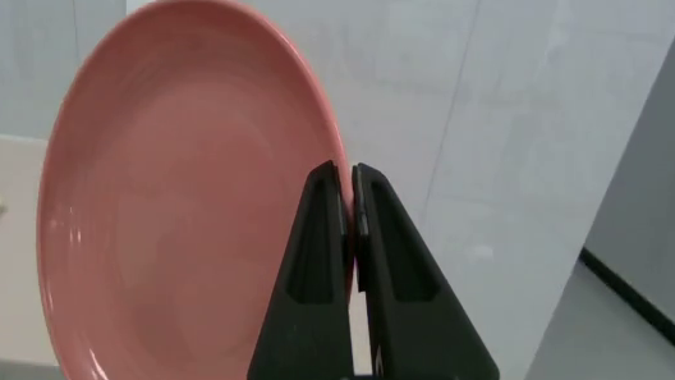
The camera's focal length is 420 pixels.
Is the point at (389, 149) more distant from the camera than 68 cm? Return JSON. -> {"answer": true}
Is the point at (124, 100) more distant from the camera than 41 cm? Return JSON. -> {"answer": false}
Is the point at (184, 277) more distant from the camera than 8 cm? Return JSON. -> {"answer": true}
Is the point at (648, 301) more distant from the camera than 400 cm? Return JSON. -> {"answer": false}
Is the point at (564, 241) more distant from the camera than 200 cm? Return JSON. -> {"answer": false}
